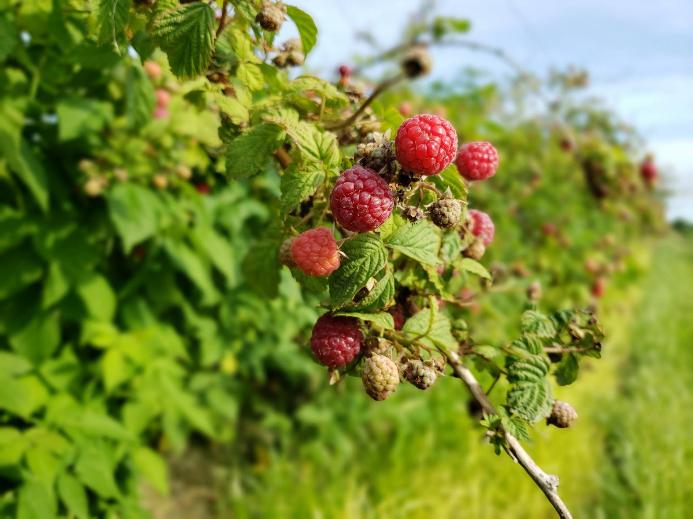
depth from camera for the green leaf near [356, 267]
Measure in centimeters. About 19.3 cm from the camera.
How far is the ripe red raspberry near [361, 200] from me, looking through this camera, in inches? It's roughly 7.0 in from the lens.
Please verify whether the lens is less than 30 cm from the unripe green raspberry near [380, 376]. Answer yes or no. Yes.
